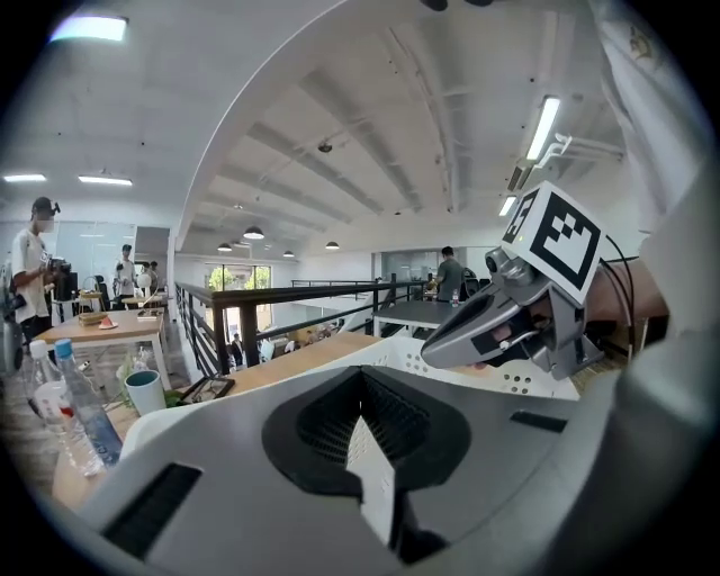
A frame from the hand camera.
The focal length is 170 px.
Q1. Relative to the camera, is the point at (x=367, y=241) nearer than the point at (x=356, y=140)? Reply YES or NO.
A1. NO

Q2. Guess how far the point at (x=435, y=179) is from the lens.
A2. 364 centimeters

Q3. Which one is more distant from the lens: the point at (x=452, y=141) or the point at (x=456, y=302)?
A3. the point at (x=452, y=141)

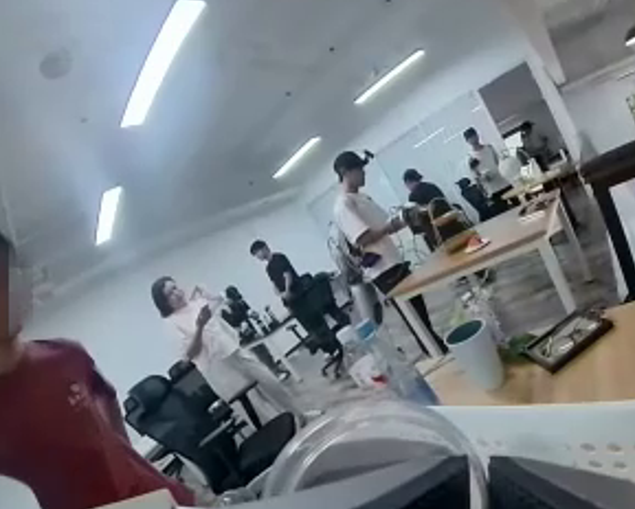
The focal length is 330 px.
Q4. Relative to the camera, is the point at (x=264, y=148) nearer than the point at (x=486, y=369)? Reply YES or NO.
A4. NO

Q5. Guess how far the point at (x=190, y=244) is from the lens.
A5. 609 centimeters

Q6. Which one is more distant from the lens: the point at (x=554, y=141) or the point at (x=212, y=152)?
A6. the point at (x=212, y=152)

